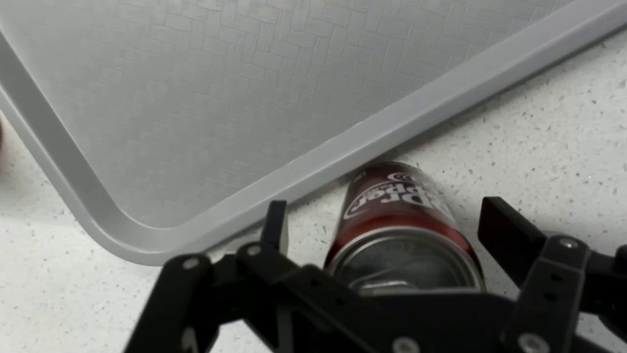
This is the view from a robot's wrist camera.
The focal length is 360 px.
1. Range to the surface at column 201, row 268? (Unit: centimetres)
10.3
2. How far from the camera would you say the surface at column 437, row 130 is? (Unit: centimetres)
20.5
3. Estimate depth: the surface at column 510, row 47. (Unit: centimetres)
18.3
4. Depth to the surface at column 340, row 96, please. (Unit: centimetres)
20.7
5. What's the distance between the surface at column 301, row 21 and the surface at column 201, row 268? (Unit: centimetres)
15.1
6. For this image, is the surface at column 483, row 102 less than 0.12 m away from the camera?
no
